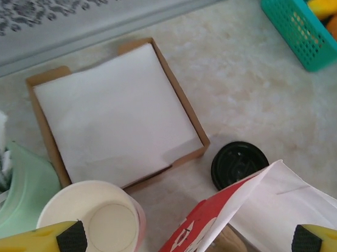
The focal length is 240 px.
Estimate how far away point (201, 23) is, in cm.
48.4
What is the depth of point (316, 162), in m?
0.416
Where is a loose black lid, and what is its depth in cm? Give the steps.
Position in the image: (239, 164)
Endpoints: (210, 173), (259, 149)
Span in pixels = sqrt((259 - 210)^2 + (173 - 149)^2) = 55 px
True span ≈ 8.7 cm
Distance from the camera = focal length * true span / span in pixels = 240 * 8.7 / 55 = 38.0 cm
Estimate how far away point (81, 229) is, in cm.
9.3
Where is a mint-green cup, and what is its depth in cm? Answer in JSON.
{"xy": [21, 188], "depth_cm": 22.4}
